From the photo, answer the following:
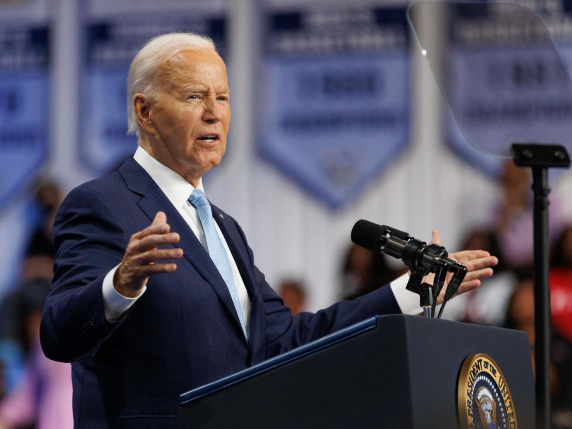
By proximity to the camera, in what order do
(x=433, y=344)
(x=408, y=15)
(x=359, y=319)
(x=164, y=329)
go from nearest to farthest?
(x=433, y=344), (x=164, y=329), (x=359, y=319), (x=408, y=15)

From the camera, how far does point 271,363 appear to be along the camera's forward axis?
300 cm

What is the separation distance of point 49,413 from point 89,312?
826 cm

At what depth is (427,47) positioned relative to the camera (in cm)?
549

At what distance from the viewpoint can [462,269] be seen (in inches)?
136

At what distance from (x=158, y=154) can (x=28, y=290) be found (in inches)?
309

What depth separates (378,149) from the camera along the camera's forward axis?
11937 millimetres

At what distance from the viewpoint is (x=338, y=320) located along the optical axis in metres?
4.20

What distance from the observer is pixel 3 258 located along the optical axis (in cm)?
1283

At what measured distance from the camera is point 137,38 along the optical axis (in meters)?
12.6

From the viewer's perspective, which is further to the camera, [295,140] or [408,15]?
[295,140]

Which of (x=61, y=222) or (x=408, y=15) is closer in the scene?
(x=61, y=222)

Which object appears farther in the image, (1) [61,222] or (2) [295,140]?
(2) [295,140]

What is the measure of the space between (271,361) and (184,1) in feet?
31.7

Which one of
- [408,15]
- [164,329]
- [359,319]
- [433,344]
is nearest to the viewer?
[433,344]

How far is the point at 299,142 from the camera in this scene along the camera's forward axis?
12.2 meters

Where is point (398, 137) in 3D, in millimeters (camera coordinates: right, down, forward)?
(758, -518, 11882)

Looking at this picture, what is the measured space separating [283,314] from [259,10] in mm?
8248

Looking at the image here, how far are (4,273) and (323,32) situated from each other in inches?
115

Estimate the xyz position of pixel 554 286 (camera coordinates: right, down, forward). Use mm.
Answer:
(1510, 404, 9943)

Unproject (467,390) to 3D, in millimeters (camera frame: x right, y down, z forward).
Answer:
(305, 297, 2974)

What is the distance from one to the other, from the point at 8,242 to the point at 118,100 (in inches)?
52.2

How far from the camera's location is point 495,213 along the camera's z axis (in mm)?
11209
